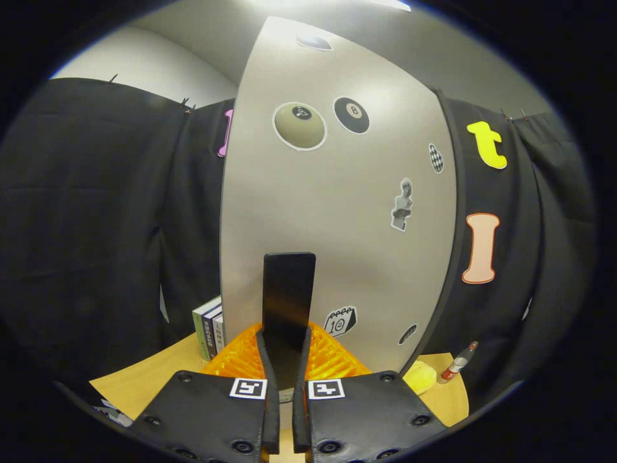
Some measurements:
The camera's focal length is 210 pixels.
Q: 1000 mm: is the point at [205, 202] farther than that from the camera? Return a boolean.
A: false
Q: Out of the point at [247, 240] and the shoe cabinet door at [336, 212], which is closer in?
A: the point at [247, 240]
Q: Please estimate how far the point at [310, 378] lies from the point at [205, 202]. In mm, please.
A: 845 mm
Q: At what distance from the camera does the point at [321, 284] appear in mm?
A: 166 mm
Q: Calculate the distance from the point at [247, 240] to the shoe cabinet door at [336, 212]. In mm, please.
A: 74 mm
